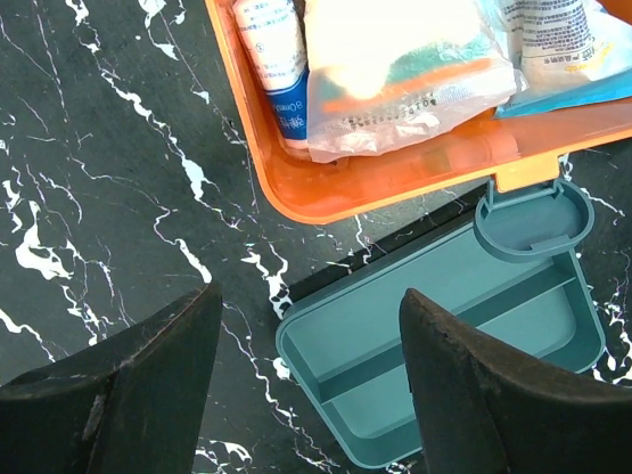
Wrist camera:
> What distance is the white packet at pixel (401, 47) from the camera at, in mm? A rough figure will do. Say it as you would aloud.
one hundred ninety-nine millimetres
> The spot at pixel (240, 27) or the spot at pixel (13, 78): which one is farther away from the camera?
the spot at pixel (13, 78)
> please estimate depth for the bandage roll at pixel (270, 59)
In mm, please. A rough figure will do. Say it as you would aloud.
two hundred twenty millimetres
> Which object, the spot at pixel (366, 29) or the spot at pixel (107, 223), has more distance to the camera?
the spot at pixel (107, 223)
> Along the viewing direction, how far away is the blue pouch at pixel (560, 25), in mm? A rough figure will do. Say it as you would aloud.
two hundred twenty-one millimetres
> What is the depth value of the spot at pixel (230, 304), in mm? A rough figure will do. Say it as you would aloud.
three hundred thirty-two millimetres
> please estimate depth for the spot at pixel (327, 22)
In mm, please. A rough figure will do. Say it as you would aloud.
two hundred millimetres
